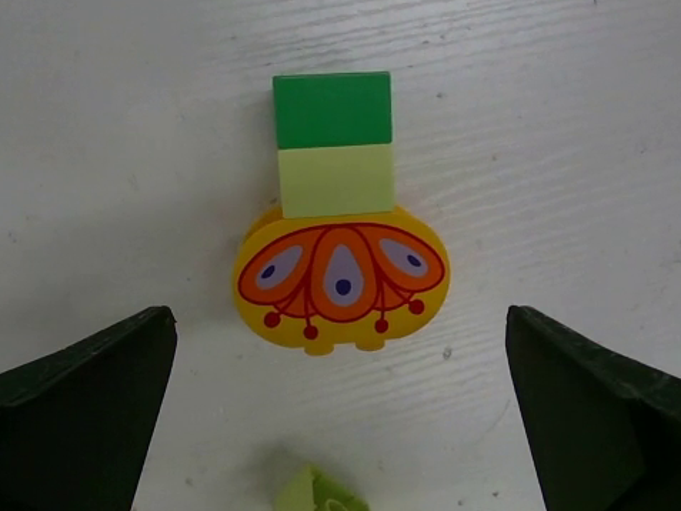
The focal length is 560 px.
* **sensor-to-pixel x=19, y=77 distance:** 16.8 cm.
* **camera-to-pixel x=49, y=421 distance:** 9.3 cm.
* **pixel x=367, y=147 depth from viewpoint:** 15.1 cm.
* **more remote of pixel x=164, y=166 and pixel x=370, y=438:** Pixel x=370, y=438.
* **distance from pixel x=367, y=147 to pixel x=250, y=191:** 4.8 cm.
* **spatial distance pixel x=370, y=438 to pixel x=164, y=166:** 12.0 cm.
* **distance from camera to pixel x=217, y=376:** 19.4 cm.
* **pixel x=250, y=191 camera distance:** 18.1 cm.
